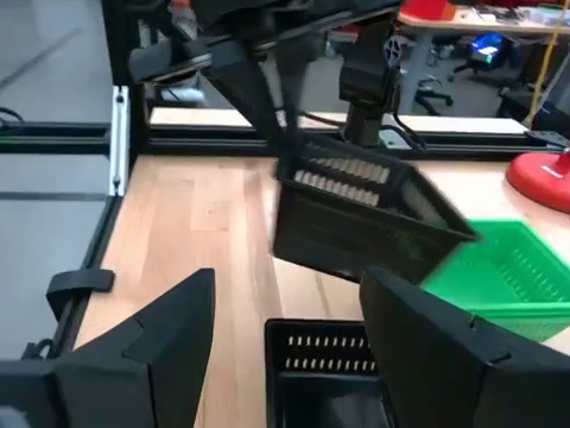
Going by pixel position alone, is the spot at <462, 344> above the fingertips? no
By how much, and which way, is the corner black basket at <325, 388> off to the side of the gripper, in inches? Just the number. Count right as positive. 1.9
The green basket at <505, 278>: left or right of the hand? right
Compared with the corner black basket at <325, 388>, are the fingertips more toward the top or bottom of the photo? top
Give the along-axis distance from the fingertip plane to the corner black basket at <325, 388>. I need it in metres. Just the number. 0.138
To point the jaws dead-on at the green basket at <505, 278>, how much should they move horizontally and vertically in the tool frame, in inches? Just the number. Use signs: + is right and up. [9.9, -5.5]
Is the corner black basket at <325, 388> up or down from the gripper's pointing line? down
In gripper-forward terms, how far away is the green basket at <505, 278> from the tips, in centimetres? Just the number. 24.9
